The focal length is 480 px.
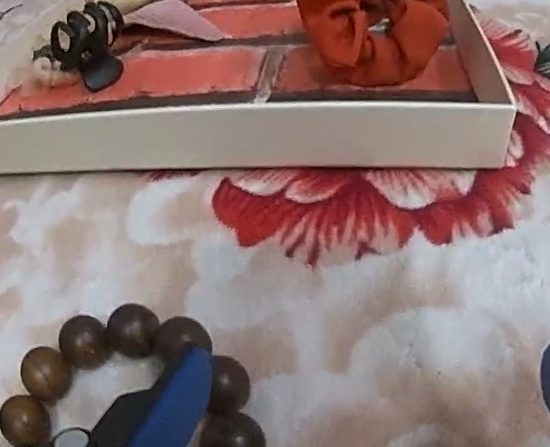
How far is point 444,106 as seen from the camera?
0.178 m

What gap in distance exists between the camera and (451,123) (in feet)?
0.600

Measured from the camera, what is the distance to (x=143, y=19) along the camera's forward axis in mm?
325

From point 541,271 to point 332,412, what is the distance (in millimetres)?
93

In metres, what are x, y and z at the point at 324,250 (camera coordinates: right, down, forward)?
(0.019, 0.010, 0.182)

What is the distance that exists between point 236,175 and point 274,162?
1.9 cm

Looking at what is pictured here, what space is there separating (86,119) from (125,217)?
4.8 centimetres

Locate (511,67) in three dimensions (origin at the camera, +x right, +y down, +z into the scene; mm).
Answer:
(145, -99, 263)

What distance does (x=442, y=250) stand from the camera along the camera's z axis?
0.174 metres

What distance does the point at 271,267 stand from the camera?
17.9 centimetres

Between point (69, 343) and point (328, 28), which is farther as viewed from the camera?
point (328, 28)

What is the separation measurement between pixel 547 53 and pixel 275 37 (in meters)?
0.187

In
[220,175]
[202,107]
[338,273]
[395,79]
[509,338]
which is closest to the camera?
[509,338]

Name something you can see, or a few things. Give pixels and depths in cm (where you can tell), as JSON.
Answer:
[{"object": "shallow white tray", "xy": [217, 148], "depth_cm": 21.0}, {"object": "orange scrunchie", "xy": [373, 19]}, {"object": "brown wooden bead bracelet", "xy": [233, 444]}]

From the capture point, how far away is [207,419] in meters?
0.133

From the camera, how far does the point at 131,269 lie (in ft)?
0.627

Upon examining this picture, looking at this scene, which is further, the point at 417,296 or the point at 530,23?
the point at 530,23

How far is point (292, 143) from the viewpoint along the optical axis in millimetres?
202
